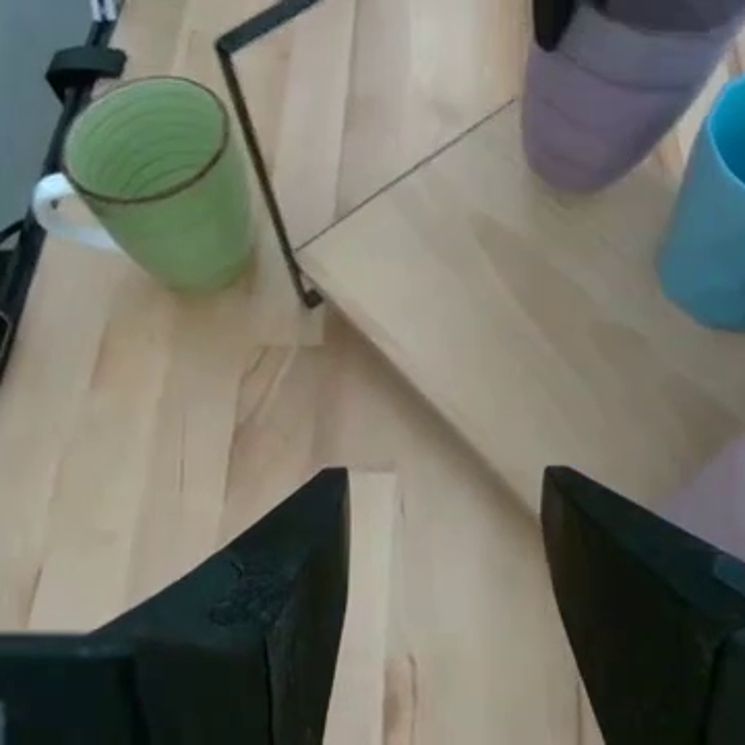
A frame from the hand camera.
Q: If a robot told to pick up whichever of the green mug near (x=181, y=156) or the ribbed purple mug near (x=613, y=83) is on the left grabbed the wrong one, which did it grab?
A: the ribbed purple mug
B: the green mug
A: A
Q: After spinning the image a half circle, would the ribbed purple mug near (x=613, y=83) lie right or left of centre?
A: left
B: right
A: A
